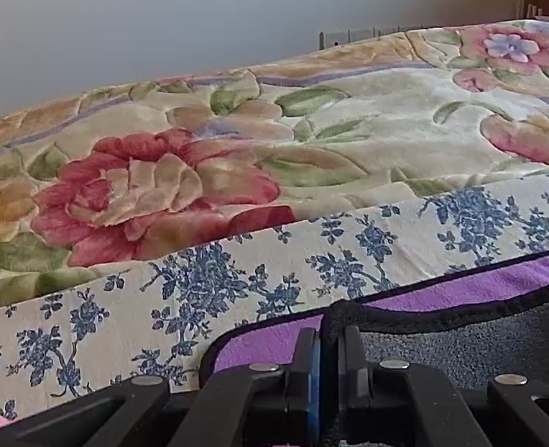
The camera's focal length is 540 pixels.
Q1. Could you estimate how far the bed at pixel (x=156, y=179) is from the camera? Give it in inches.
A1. 22 inches

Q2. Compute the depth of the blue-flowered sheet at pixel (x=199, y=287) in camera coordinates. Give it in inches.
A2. 15 inches

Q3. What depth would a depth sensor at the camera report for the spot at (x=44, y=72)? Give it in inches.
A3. 54 inches

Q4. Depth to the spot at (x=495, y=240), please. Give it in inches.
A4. 16 inches

